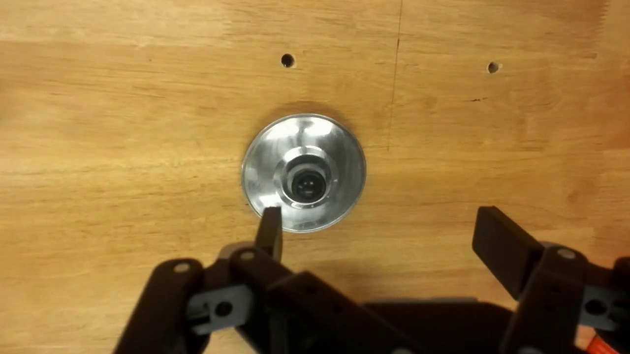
Prompt: Find the depth of the lid @ (x=266, y=157). (in millimeters) No need to be exact. Tell me briefly.
Response: Around 259mm.

Prompt: Between the spot at pixel (x=513, y=241) and the spot at pixel (x=171, y=238), which is nearer the lens? Answer in a sentence.
Response: The spot at pixel (x=513, y=241) sits closer.

Prompt: please estimate depth for the spot at pixel (x=24, y=179)
(in millimeters) No need to be exact. Answer in a sentence.
Response: The spot at pixel (x=24, y=179) sits about 249mm away.

Prompt: Range to the spot at pixel (x=352, y=29) (millimeters)? No need to be exact. Tell me briefly.
Response: Around 253mm.

Prompt: Check which of the spot at pixel (x=481, y=64) and the spot at pixel (x=278, y=214) is farther from the camera. Answer in a sentence.
Response: The spot at pixel (x=481, y=64) sits farther back.

Prompt: What's the range from the camera to the spot at pixel (x=28, y=149) (millimeters)? No need to be exact. Answer in a sentence.
Response: It's 244mm away.

